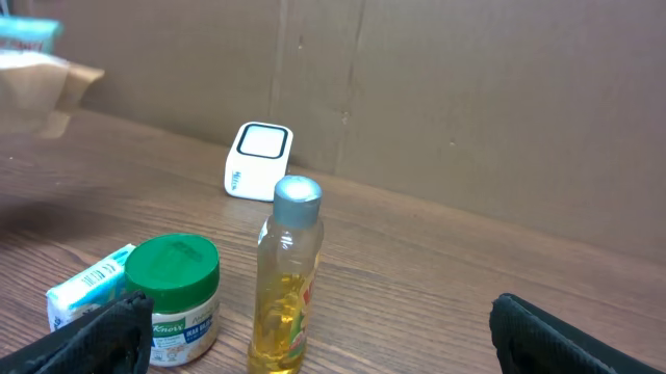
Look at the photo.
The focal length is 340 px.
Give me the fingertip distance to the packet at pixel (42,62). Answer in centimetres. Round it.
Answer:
Something like 33 cm.
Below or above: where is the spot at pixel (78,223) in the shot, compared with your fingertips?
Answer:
The spot at pixel (78,223) appears above the fingertips in the shot.
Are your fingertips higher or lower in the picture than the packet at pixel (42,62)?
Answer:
The fingertips are lower in the picture.
